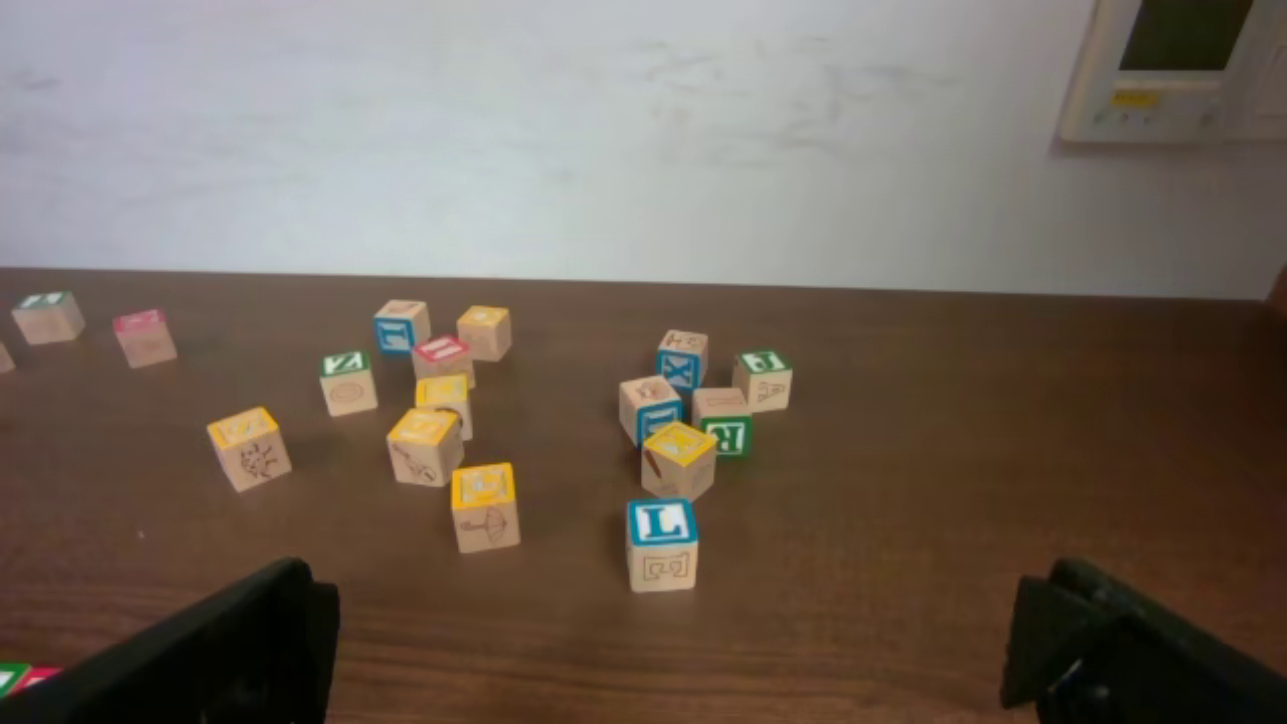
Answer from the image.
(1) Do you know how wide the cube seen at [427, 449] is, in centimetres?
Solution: It measures about 4.0 centimetres.
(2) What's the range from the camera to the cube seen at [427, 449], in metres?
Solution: It's roughly 0.364 metres from the lens.
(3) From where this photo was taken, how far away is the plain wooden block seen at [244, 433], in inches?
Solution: Depth: 14.5 inches.
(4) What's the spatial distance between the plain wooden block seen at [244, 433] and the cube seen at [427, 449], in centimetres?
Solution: Estimated: 10.7 centimetres.
